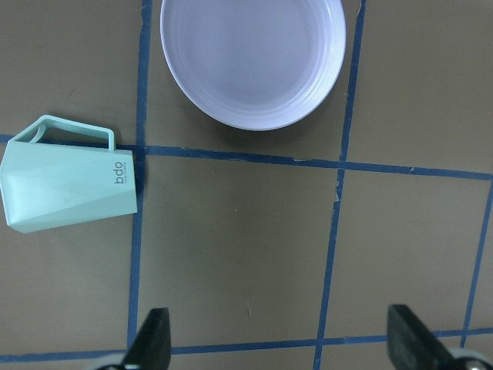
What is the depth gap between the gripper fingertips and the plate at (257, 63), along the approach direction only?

About 26.1 cm

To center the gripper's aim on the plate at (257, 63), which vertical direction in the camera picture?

Up

